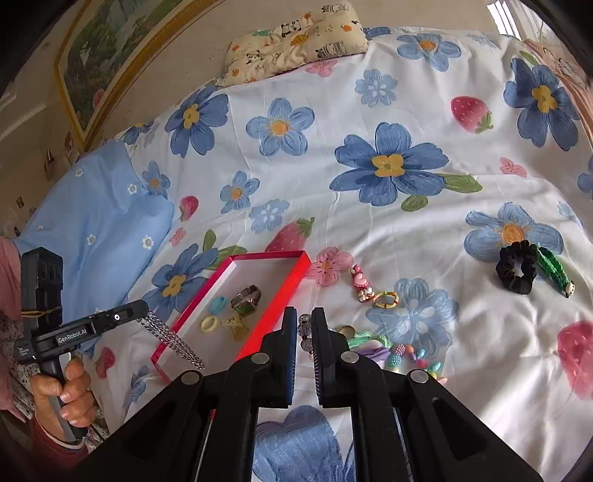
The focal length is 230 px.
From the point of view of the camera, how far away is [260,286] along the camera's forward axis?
0.391 meters

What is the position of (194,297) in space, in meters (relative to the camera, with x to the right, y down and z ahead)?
(-0.217, 0.088, 0.426)

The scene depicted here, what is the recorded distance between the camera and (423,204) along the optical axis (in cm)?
36.0

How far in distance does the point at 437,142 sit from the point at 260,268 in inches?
20.02

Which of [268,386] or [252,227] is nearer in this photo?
[268,386]

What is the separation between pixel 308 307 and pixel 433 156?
429 millimetres

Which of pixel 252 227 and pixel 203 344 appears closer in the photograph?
pixel 203 344

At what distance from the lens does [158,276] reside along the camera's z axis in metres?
0.591

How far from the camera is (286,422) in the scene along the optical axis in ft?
0.610

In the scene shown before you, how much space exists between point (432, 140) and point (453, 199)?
0.215 m

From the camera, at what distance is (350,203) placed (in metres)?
0.452

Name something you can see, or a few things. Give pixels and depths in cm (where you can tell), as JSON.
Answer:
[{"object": "floral bedsheet", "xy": [371, 111], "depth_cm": 47.0}, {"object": "silver chain", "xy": [172, 339]}]

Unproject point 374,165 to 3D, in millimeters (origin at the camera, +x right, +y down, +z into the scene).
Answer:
(176, -212, 497)

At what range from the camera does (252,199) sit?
24.28 inches

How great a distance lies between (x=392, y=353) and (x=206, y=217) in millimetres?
661

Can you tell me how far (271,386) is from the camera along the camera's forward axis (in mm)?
68

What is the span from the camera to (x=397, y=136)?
0.474 m

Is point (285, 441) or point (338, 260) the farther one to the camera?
point (338, 260)
